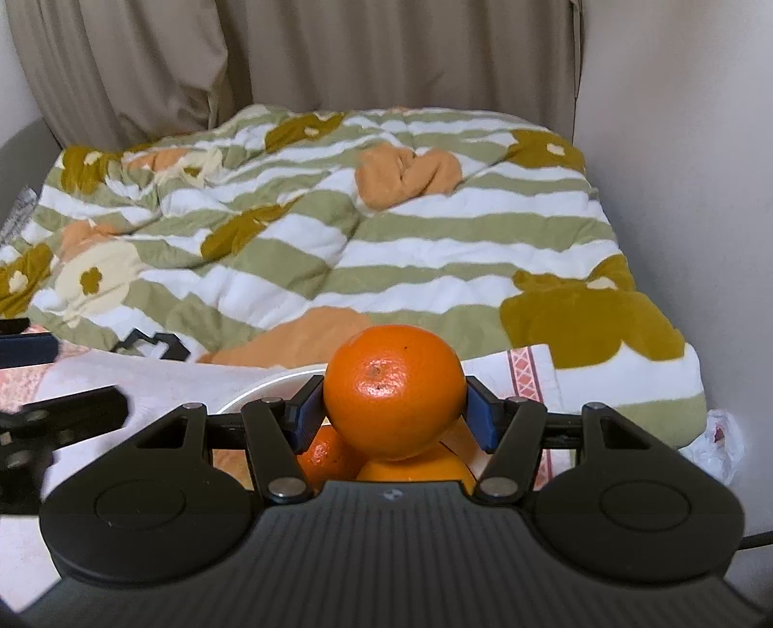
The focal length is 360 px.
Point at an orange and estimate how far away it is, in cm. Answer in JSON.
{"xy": [395, 384], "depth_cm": 11.3}
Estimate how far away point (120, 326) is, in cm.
51.4
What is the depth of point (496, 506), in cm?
5.3
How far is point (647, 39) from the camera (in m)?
0.46
